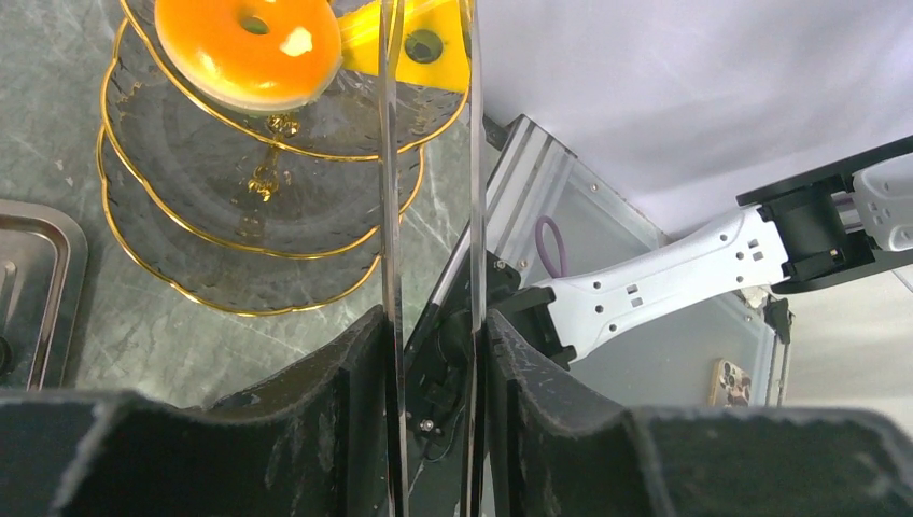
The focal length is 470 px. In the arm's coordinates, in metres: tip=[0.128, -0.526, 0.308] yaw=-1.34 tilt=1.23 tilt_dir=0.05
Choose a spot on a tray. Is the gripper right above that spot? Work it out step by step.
Tray: at (42, 239)
Spot straight below the gripper: (291, 369)
Offset right in the image ≈ -0.188 m
Offset up in the image ≈ 0.084 m
Image right, in the arm's axes = (cos(yaw), sin(yaw)) = (cos(-1.34), sin(-1.34)) = (0.229, -0.973)
Image up, in the arm's axes = (-sin(yaw), cos(yaw)) = (0.973, 0.229)
Move = offset right × image right + offset up × image up = -0.188 × (0.229, -0.973) + 0.084 × (0.973, 0.229) = (0.039, 0.202) m
Target = tip + move = (0.128, -0.526) + (0.039, 0.202) = (0.167, -0.324) m
Distance to move = √(0.039² + 0.202²) = 0.206 m
Lined up (within 0.02 m)? 0.206 ≥ 0.02, so no
